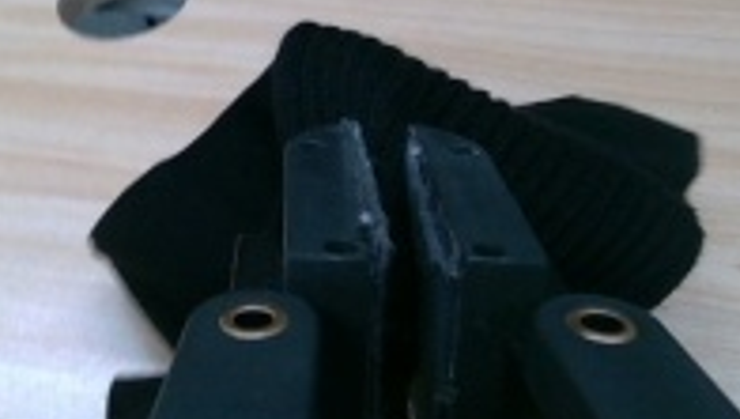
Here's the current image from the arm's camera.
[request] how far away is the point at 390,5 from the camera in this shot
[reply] approx. 288 millimetres
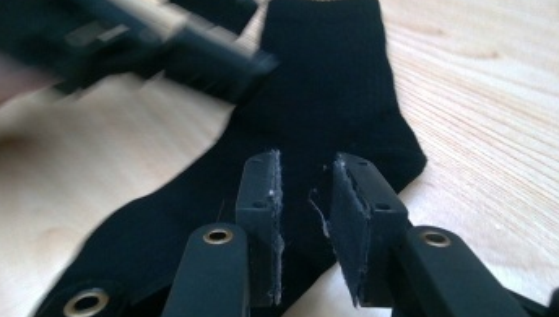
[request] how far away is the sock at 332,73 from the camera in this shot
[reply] approx. 190 millimetres
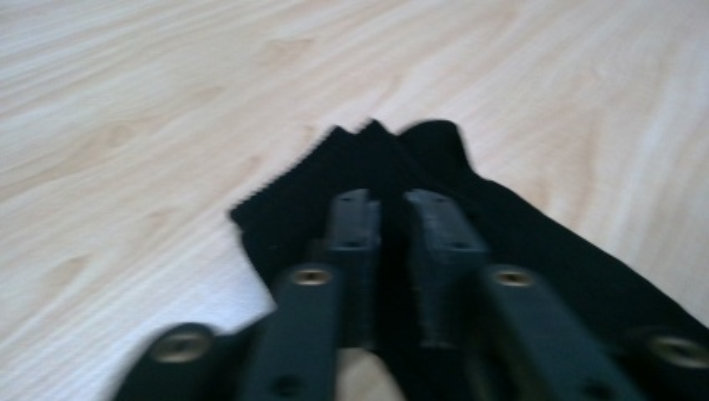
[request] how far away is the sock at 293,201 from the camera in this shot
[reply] approx. 148 millimetres
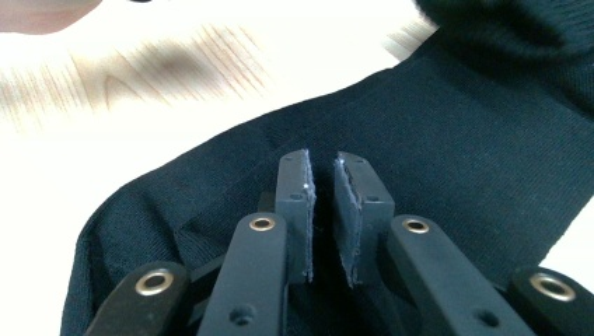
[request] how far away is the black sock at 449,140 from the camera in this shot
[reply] approx. 115 millimetres
